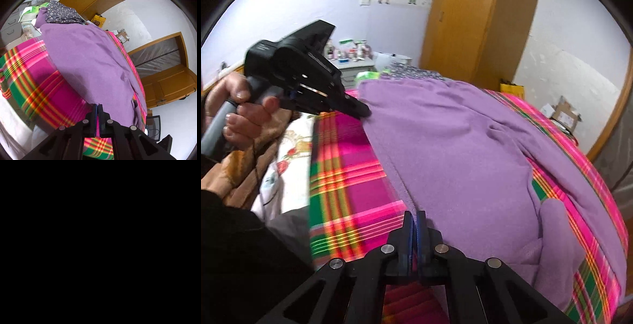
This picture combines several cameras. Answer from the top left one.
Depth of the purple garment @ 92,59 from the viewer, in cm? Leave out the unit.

18.1

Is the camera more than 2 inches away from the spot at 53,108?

Yes

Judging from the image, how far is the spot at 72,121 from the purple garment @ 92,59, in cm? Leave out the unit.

14.8

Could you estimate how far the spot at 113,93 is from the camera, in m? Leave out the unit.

0.207

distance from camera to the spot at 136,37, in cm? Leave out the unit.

104.7

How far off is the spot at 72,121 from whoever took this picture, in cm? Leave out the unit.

10.9

